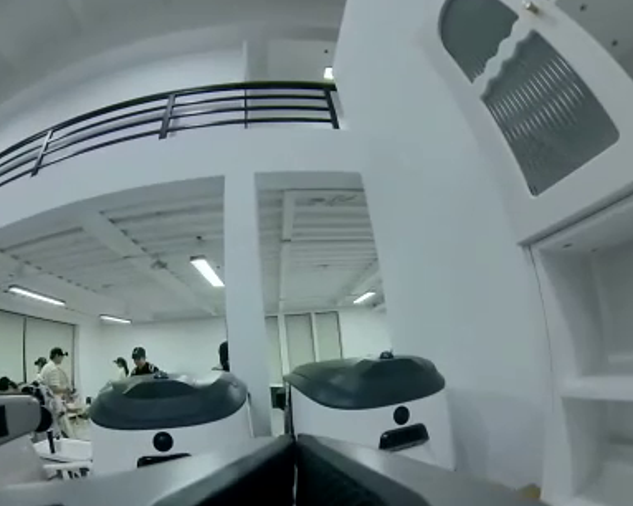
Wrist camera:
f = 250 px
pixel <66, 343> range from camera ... 15 feet
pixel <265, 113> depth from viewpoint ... 8 feet
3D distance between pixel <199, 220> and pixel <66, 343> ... 20 feet
